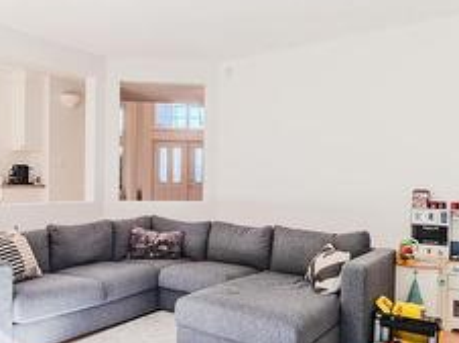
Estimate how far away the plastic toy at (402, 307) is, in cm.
303.0
